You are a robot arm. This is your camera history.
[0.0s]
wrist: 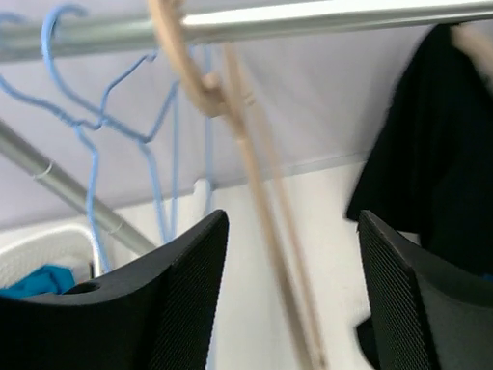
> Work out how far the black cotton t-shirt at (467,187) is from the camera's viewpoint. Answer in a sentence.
The black cotton t-shirt at (467,187) is at a depth of 37.7 cm.
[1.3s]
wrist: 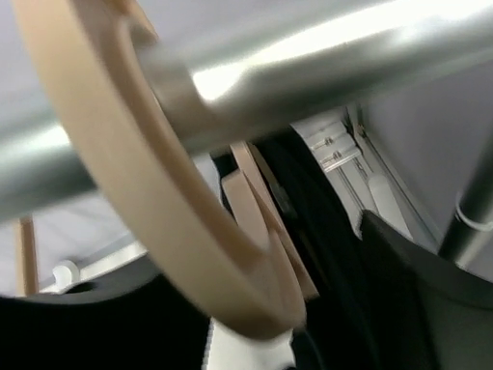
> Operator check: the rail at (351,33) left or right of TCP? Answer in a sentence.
With the gripper as reference, the rail at (351,33) sits to the right.
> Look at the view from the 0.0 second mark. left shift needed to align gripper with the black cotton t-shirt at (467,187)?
No
